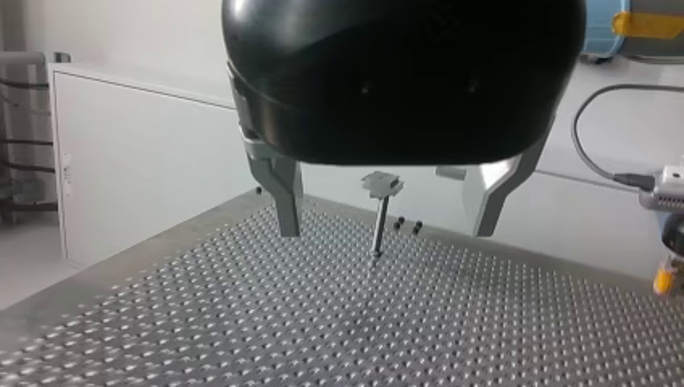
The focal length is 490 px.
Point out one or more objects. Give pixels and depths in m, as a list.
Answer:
- slim clip-topped metal post (383, 184): 0.577 m

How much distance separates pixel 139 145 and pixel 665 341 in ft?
4.741

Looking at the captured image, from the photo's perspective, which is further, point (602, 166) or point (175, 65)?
point (175, 65)

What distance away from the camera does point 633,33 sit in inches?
15.69

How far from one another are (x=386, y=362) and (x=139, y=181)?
134.4cm

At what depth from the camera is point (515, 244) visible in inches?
47.45

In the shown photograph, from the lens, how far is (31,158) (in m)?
2.007

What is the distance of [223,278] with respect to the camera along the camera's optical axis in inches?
21.37

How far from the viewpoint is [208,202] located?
4.926ft

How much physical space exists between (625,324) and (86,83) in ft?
5.182

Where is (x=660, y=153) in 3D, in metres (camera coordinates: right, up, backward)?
(0.790, 0.138, -1.241)

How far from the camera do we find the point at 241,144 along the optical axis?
4.594 ft

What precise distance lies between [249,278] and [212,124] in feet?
3.164

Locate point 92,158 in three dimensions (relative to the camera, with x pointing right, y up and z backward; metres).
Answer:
(-0.836, 0.164, -1.615)

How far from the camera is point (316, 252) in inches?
25.16

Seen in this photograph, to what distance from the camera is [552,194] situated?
113.9 cm

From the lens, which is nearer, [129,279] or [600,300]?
[129,279]

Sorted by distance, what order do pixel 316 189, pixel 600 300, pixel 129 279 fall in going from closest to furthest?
1. pixel 129 279
2. pixel 600 300
3. pixel 316 189
